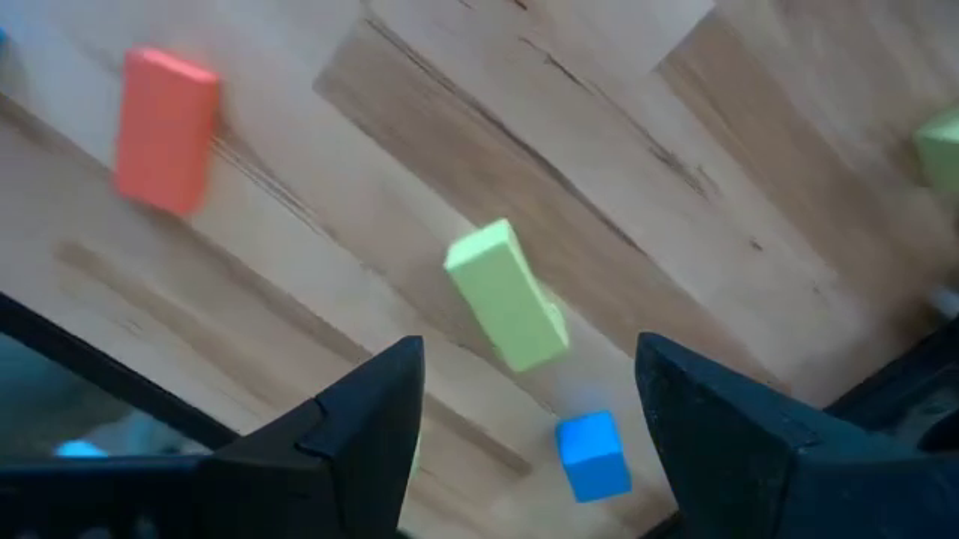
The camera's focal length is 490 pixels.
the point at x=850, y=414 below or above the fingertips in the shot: Below.
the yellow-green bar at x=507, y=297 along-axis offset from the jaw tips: 10 cm.
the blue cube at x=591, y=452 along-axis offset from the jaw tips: 10 cm.
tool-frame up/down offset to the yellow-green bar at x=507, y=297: 3 cm down.
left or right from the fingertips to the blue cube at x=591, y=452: Right.
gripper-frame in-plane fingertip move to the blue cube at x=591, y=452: 4 cm right, 12 cm down.
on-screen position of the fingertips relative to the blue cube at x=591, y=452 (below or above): Above.
